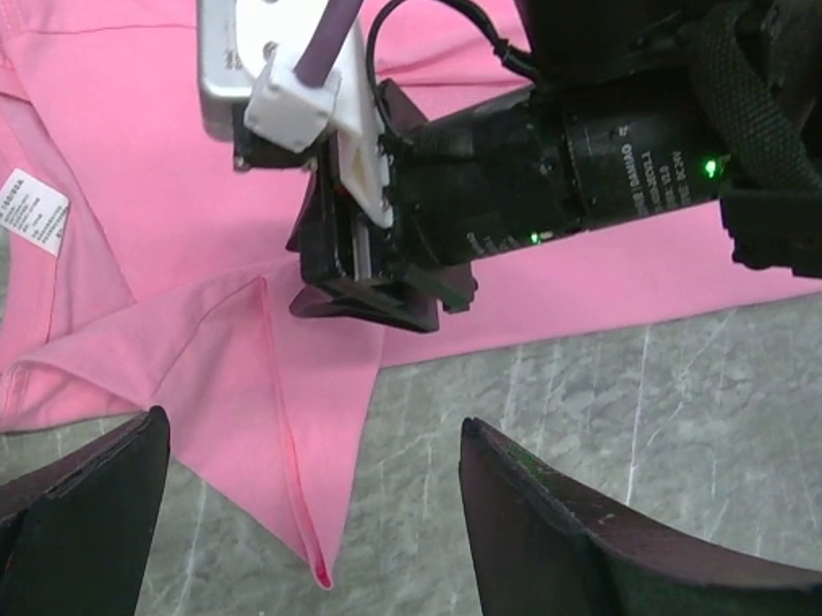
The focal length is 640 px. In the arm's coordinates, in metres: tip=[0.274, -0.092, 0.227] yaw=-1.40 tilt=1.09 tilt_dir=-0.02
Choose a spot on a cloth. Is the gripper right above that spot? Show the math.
Cloth: pixel (68, 57)
Going straight down, the gripper lands at: (200, 451)
Offset right in the image ≈ -0.084 m
Offset up in the image ≈ 0.214 m
Image right, in the arm's axes = (cos(yaw), sin(yaw)) = (cos(-1.40), sin(-1.40)) = (0.170, -0.985)
Image up, in the arm's axes = (-sin(yaw), cos(yaw)) = (0.985, 0.170)
Move = offset right · image right + offset up · image up = -0.084 · (0.170, -0.985) + 0.214 · (0.985, 0.170) = (0.197, 0.119) m
Goal = tip + move = (0.274, -0.092) + (0.197, 0.119) = (0.471, 0.027) m
Distance to move = √(0.197² + 0.119²) = 0.230 m
Lined up (within 0.02 m)? 0.230 ≥ 0.02, so no
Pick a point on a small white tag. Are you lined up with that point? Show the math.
Small white tag: pixel (28, 208)
Going straight down, the gripper lands at: (200, 451)
Offset right in the image ≈ -0.096 m
Offset up in the image ≈ 0.124 m
Image right, in the arm's axes = (cos(yaw), sin(yaw)) = (cos(-1.40), sin(-1.40)) = (0.170, -0.985)
Image up, in the arm's axes = (-sin(yaw), cos(yaw)) = (0.985, 0.170)
Move = offset right · image right + offset up · image up = -0.096 · (0.170, -0.985) + 0.124 · (0.985, 0.170) = (0.106, 0.116) m
Goal = tip + move = (0.274, -0.092) + (0.106, 0.116) = (0.380, 0.024) m
Distance to move = √(0.106² + 0.116²) = 0.157 m
Lined up (within 0.02 m)? 0.157 ≥ 0.02, so no
